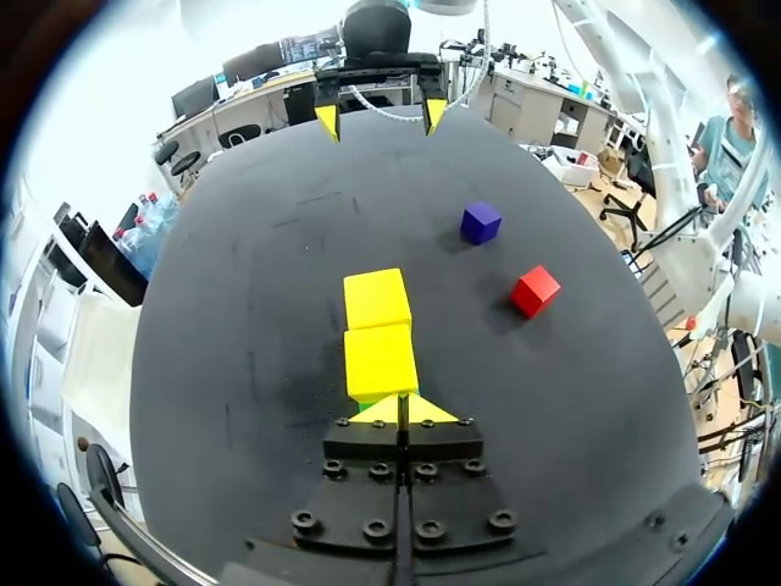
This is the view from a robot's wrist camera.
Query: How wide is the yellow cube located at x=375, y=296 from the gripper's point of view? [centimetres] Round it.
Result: about 3 centimetres
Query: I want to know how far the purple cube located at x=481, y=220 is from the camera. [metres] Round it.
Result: about 0.24 metres
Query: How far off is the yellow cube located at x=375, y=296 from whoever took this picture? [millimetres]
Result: about 126 millimetres
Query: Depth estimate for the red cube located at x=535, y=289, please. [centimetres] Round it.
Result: about 20 centimetres
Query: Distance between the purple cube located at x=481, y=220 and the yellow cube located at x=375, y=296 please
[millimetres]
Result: about 167 millimetres
